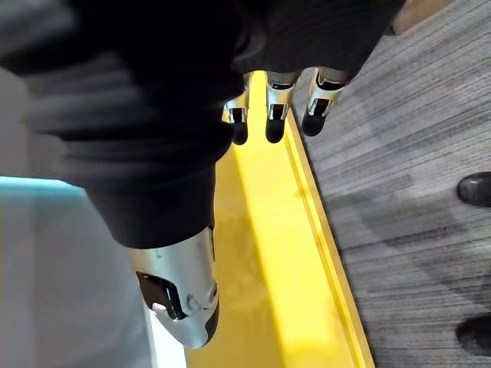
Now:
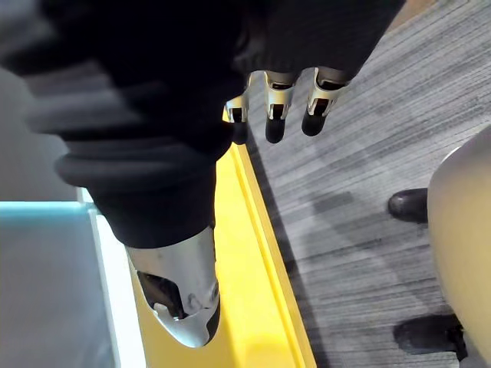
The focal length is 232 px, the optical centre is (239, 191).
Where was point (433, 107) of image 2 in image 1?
out of view
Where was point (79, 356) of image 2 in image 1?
[114, 332]
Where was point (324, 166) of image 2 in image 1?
[380, 147]
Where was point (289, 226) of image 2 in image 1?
[335, 213]
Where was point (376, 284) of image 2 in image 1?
[437, 277]
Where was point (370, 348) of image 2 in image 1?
[427, 346]
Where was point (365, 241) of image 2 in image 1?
[426, 230]
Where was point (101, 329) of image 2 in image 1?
[135, 307]
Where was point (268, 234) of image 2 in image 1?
[320, 215]
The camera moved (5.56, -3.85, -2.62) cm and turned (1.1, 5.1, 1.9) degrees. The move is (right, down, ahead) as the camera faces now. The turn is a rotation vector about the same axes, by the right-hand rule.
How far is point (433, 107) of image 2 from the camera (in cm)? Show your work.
Same point in image 1: out of view, so can't triangulate
Depth by eye ≈ 49.6 cm
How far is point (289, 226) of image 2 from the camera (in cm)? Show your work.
Same point in image 1: (335, 213)
Lens distortion: small
With the camera's turn undone = (335, 213) rotated by (-1.1, -5.1, -1.9) degrees = (312, 214)
Disparity in x = 312 - 289 = 23 px
Pixels from centre = 312 - 239 = 73 px
Depth = (focal length · move right - pixels from centre · move ahead) / disparity = (232 · 5.56 - 73 · (-2.62)) / 23 = (1289.92 - (-191.26)) / 23 = 1481.18 / 23 = 64.4 cm
